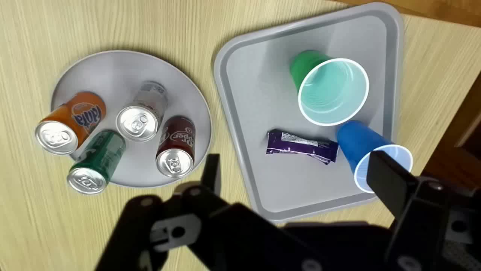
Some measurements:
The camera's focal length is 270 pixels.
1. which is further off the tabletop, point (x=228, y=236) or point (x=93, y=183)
point (x=228, y=236)
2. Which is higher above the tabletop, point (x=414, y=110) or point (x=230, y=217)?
point (x=230, y=217)
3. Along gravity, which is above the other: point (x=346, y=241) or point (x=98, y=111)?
point (x=346, y=241)
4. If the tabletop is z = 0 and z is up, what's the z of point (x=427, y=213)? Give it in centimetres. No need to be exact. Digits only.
38
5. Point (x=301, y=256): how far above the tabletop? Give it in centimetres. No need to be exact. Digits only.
40
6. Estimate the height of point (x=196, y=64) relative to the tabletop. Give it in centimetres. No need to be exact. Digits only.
0
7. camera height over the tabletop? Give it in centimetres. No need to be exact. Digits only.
44
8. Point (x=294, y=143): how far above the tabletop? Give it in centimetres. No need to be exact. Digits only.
3
